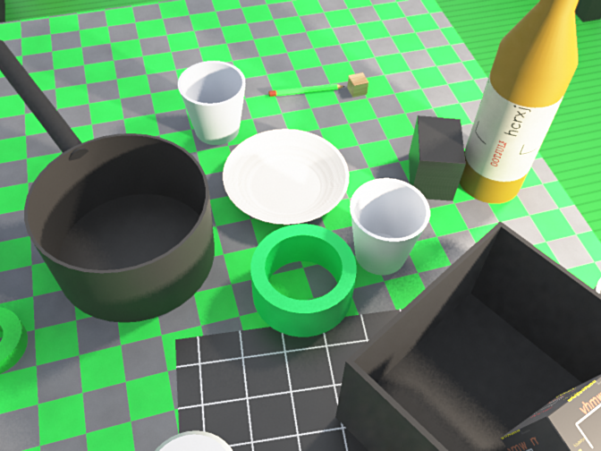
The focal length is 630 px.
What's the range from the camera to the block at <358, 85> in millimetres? ~824 mm
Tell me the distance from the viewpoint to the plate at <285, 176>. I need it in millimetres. ~748 mm
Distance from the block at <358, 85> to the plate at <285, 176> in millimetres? ~173 mm
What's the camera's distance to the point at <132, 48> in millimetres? ~887 mm
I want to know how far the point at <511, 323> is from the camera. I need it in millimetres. ~634 mm
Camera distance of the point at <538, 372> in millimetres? ~606 mm
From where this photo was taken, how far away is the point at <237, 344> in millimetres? ~622 mm
